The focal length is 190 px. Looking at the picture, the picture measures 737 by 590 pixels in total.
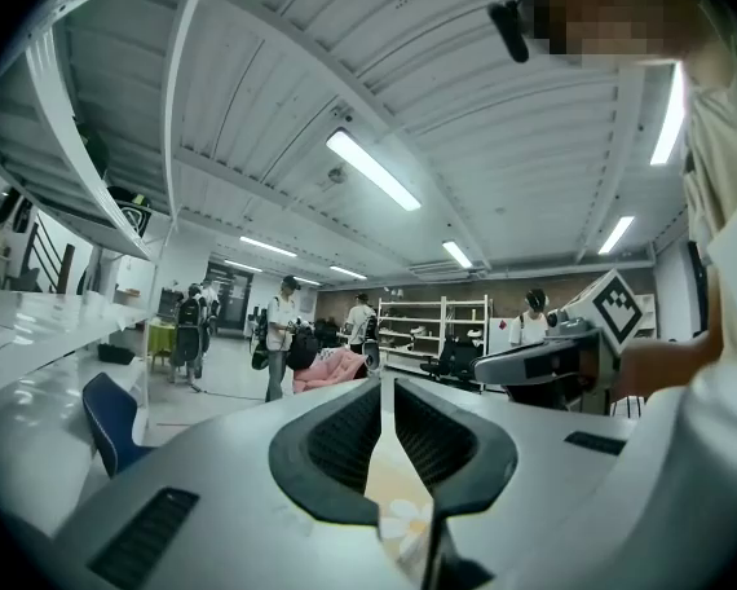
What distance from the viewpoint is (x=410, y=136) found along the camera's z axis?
1.503 metres

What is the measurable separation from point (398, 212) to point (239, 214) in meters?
3.038

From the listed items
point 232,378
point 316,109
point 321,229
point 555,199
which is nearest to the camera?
point 316,109

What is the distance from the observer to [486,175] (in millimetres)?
1754

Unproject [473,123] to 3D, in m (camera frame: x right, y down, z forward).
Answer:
(0.896, -1.493, 1.206)

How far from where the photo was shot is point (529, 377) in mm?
148

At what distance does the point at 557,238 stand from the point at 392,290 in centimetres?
406.9

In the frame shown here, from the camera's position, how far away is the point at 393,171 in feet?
6.600

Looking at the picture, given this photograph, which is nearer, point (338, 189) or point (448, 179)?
point (448, 179)

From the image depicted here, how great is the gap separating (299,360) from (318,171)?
7.591 feet

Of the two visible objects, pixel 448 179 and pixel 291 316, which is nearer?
pixel 448 179

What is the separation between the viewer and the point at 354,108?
3.660 ft

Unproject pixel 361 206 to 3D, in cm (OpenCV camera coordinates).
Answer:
(-12.0, -135.5, 281.9)

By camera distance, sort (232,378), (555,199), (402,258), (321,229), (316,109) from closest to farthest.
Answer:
(316,109) < (555,199) < (232,378) < (321,229) < (402,258)

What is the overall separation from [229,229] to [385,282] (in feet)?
13.737

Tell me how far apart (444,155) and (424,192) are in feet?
2.118

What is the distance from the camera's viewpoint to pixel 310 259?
16.310 feet

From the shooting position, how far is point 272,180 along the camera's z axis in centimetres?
234.7

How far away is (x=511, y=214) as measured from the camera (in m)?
2.286

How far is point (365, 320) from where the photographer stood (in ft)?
10.199

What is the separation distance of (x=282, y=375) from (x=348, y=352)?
88.0 cm

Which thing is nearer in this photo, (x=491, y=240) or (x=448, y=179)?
(x=448, y=179)

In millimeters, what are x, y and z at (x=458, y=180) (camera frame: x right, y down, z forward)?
(1047, -1352, 1949)
